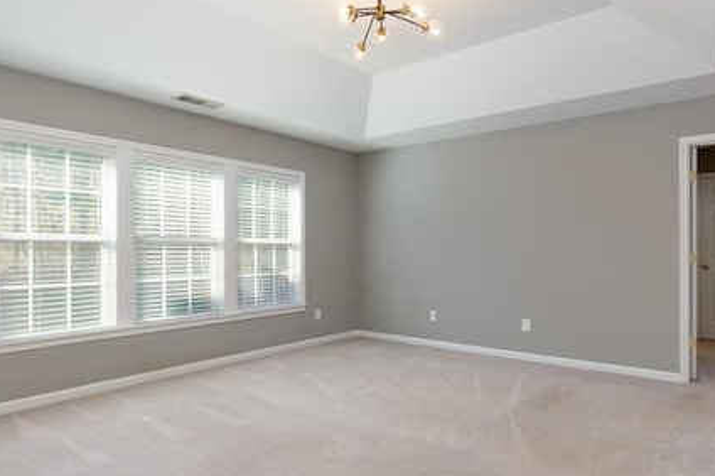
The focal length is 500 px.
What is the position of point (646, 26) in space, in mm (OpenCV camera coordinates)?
(2116, -1539, 3628)

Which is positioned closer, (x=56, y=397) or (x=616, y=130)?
(x=56, y=397)

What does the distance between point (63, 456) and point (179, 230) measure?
7.79 feet

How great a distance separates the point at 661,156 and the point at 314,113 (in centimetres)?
328

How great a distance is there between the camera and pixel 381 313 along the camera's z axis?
21.1 feet

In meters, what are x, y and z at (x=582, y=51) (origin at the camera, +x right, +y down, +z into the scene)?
(1.83, -1.50, 4.03)

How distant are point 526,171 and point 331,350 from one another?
294 centimetres

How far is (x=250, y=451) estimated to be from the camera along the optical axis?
2.83 m

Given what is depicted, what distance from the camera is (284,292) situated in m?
5.83

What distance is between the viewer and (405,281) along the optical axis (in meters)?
6.16

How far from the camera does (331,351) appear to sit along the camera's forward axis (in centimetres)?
561

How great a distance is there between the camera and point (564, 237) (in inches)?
195

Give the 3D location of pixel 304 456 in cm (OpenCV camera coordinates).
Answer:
(-30, 123, 275)

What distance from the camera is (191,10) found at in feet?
12.0

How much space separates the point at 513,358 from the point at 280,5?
13.0 feet

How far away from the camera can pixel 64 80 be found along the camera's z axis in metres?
3.99

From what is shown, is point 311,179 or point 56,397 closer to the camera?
point 56,397

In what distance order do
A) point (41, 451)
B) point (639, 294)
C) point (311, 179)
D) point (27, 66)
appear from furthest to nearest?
point (311, 179) > point (639, 294) > point (27, 66) > point (41, 451)

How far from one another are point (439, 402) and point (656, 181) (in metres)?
2.81

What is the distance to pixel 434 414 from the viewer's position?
3.44 meters

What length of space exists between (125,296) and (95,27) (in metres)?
2.11

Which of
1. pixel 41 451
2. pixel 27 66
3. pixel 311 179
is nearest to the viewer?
pixel 41 451

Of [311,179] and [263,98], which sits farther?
[311,179]
